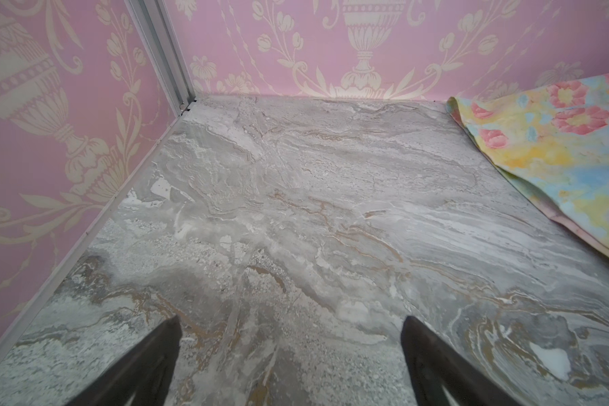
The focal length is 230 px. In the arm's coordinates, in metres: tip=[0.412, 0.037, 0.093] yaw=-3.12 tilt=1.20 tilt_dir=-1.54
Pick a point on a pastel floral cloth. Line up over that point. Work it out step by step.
Pastel floral cloth: at (544, 133)
Spot straight below the gripper: (291, 365)
Error right in the picture ≈ 0.308 m
Error up in the picture ≈ 0.211 m
Picture right, in the arm's axes = (cos(yaw), sin(yaw)) = (cos(-3.12), sin(-3.12)) = (-1.000, -0.022)
Picture up, in the arm's axes = (-sin(yaw), cos(yaw)) = (0.022, -1.000)
Move = error right × picture right + error up × picture up = 0.308 × (-1.000, -0.022) + 0.211 × (0.022, -1.000) = (-0.303, -0.218) m
Goal = tip + move = (0.412, 0.037) + (-0.303, -0.218) = (0.109, -0.181) m
Distance to move = √((-0.303)² + (-0.218)²) = 0.373 m
Lined up before moving (within 0.02 m)? 0.373 ≥ 0.02, so no
